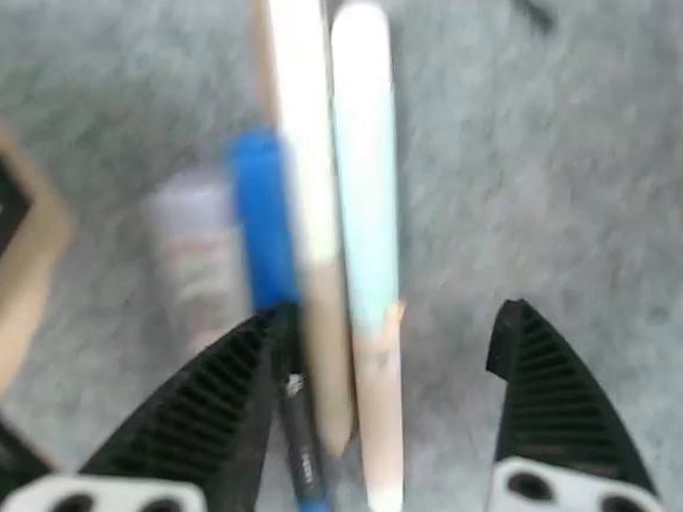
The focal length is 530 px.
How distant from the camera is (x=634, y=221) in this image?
12.1 centimetres

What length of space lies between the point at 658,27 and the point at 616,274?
5.6 centimetres

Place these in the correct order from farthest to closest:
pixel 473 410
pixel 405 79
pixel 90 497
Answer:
1. pixel 473 410
2. pixel 405 79
3. pixel 90 497

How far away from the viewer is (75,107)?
112 mm

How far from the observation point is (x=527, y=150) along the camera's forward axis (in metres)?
0.114

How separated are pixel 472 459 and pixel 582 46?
0.119 m

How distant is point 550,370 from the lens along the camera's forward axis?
101 millimetres

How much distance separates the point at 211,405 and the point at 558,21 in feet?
0.316

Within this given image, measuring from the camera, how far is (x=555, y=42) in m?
0.103

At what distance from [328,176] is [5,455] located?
0.131 meters

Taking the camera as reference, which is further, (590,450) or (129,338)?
(129,338)

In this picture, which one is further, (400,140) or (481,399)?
(481,399)

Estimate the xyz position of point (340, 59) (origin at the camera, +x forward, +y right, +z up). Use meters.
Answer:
(0.100, 0.000, 0.037)

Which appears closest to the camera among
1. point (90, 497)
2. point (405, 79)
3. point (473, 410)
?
point (90, 497)

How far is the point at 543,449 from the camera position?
82mm

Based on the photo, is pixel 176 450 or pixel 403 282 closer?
pixel 176 450

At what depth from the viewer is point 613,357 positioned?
0.141m

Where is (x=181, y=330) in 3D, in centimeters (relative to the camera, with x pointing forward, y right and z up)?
(14.2, -4.2, -2.0)

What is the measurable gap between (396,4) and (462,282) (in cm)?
6.5

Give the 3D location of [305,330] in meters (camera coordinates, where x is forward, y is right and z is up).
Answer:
(0.132, -0.009, -0.018)

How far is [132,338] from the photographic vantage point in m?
0.144

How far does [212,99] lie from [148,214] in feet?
0.107

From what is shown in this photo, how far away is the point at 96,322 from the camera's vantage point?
5.57 inches
